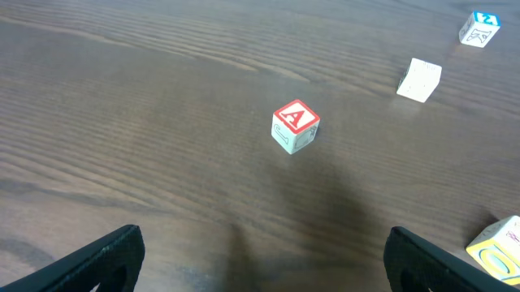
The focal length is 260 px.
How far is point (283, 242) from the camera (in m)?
0.194
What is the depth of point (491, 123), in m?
0.269
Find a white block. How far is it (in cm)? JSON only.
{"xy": [481, 27], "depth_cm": 32.8}
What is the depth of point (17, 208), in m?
0.203
